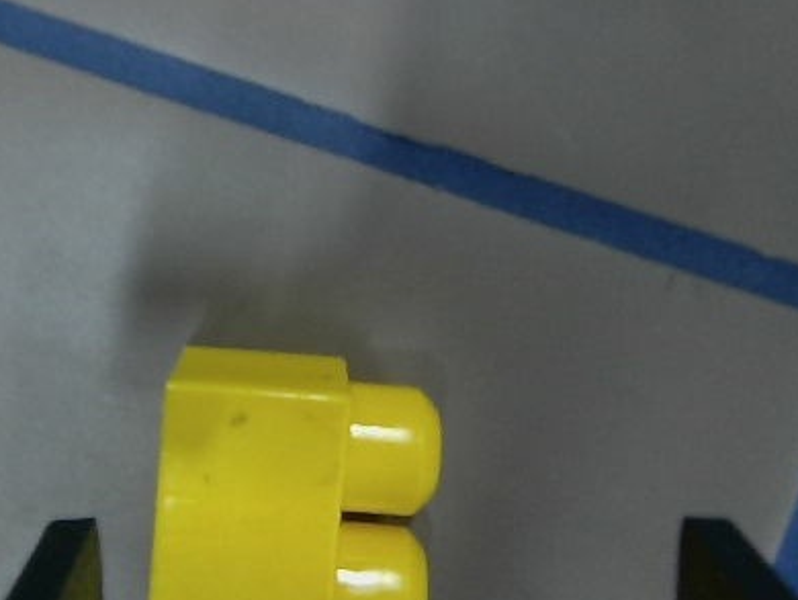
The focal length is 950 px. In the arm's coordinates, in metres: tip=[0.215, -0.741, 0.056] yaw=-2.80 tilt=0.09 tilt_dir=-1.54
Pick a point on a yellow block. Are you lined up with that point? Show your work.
Yellow block: pixel (279, 445)
Where the gripper would land: (379, 465)
Offset right in the image: about -0.020 m
Offset up in the image: about 0.006 m
Image right, in the arm's axes = (cos(yaw), sin(yaw)) = (cos(-2.80), sin(-2.80)) = (-0.942, -0.335)
Image up, in the arm's axes = (-sin(yaw), cos(yaw)) = (0.335, -0.942)
Move = offset right * image right + offset up * image up = -0.020 * (-0.942, -0.335) + 0.006 * (0.335, -0.942) = (0.021, 0.001) m
Target = tip + move = (0.215, -0.741) + (0.021, 0.001) = (0.236, -0.740) m
Length of the move = sqrt(0.021^2 + 0.001^2) = 0.021 m
Lined up (within 0.02 m)? 0.021 >= 0.02, so no
